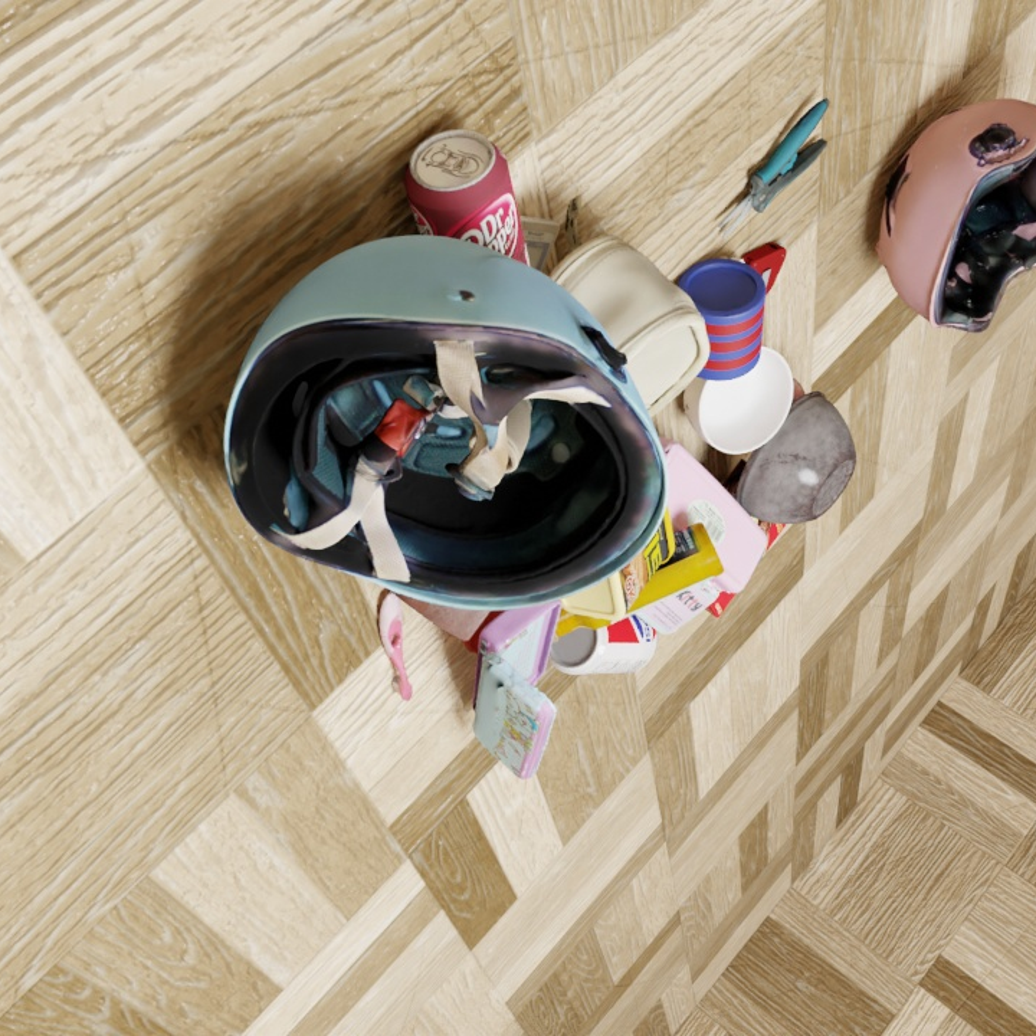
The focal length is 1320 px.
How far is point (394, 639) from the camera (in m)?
1.06
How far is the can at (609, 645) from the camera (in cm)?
131.2
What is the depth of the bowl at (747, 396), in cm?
124.2
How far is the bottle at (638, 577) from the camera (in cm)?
121.7
